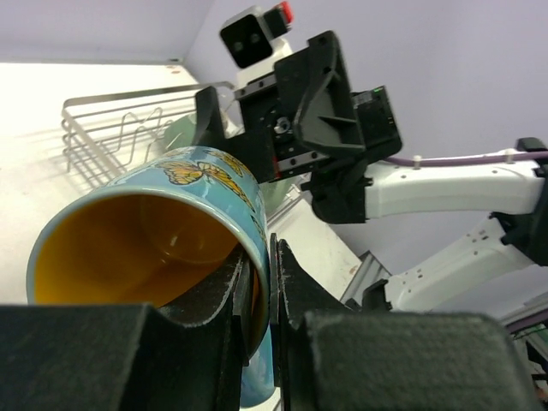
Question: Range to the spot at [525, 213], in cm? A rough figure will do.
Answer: Approx. 36 cm.

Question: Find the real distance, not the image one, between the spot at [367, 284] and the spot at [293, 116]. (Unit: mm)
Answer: Approx. 592 mm.

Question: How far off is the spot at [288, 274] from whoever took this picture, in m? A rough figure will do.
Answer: Approx. 0.10 m.

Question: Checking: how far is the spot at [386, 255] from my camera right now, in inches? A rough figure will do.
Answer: Approx. 34 in.

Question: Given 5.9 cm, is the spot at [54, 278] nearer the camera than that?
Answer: No.

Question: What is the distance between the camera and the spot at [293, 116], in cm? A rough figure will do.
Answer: Approx. 29 cm.

